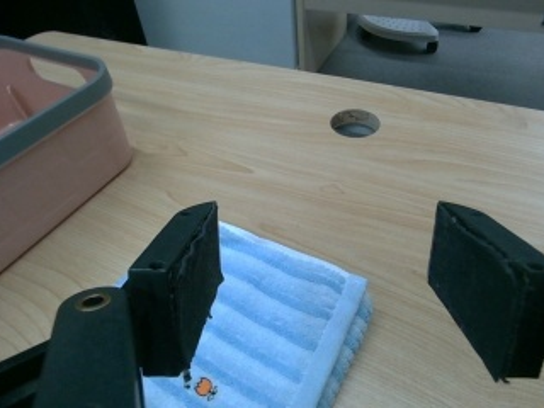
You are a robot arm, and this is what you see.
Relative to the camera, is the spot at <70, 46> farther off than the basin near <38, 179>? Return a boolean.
True
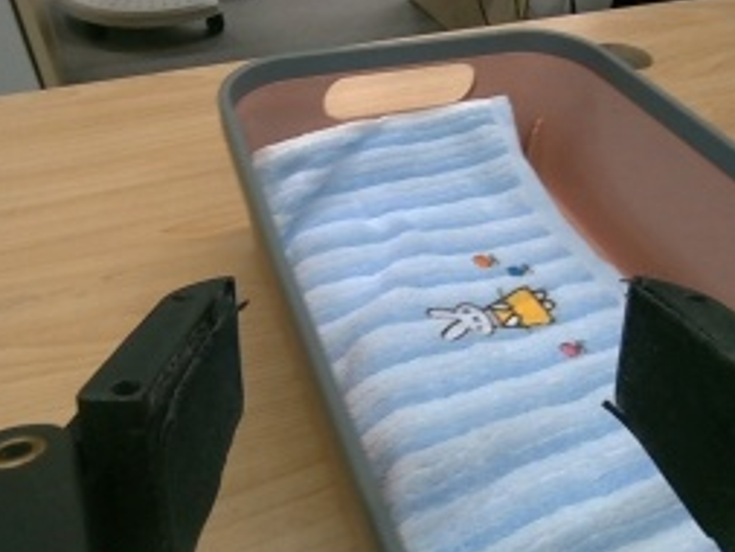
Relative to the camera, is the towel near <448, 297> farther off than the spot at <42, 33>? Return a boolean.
False
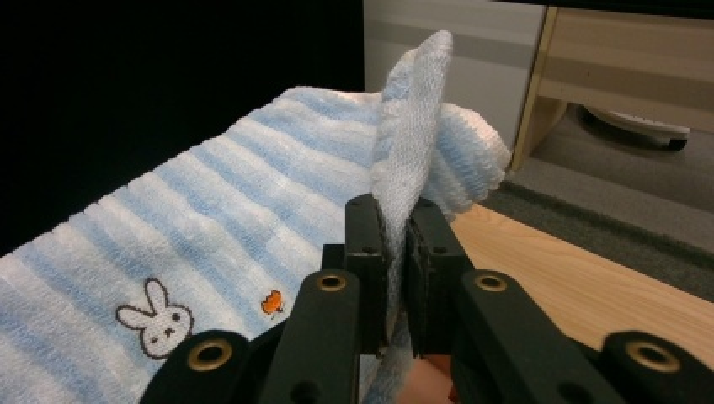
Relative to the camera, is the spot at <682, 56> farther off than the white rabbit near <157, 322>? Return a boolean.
True
